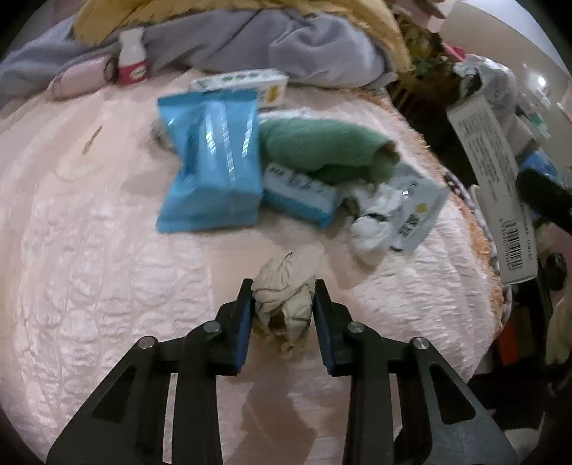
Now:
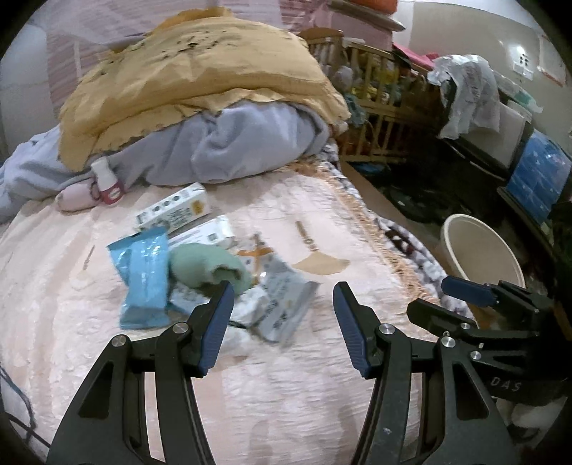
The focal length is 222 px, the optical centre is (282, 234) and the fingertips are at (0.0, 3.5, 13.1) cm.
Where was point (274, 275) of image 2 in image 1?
[394, 178]
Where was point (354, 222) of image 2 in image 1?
[421, 157]
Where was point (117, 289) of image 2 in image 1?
[145, 176]
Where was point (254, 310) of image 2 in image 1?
[398, 207]
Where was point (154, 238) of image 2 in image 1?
[237, 103]
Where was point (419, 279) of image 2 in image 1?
[475, 221]
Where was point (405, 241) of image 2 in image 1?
[458, 189]
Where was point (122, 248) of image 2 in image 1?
[183, 106]
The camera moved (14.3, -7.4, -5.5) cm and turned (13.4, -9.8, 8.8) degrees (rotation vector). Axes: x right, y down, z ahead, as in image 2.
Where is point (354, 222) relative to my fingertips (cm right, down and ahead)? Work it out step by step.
In image 1: (421, 157)
Lens distortion: too large to triangulate
Depth ≈ 32.4 cm
Right of the camera ≈ 10.8 cm
Down from the camera ≈ -1.8 cm
Offset = (right, down, depth) - fingertips = (10.8, -1.8, 32.4) - (0.0, 3.5, 13.1) = (10.8, -5.3, 19.3) cm
If I closed now, would that point be between the fingertips? no
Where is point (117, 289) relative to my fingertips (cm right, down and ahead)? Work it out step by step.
In image 1: (145, 176)
Lens distortion: too large to triangulate
Depth ≈ 24.4 cm
Right of the camera ≈ -23.7 cm
Down from the camera ≈ 8.0 cm
Offset = (right, down, depth) - fingertips = (-23.7, 8.0, 24.4) - (0.0, 3.5, 13.1) = (-23.7, 4.5, 11.3) cm
If I closed now, would that point be between the fingertips? no
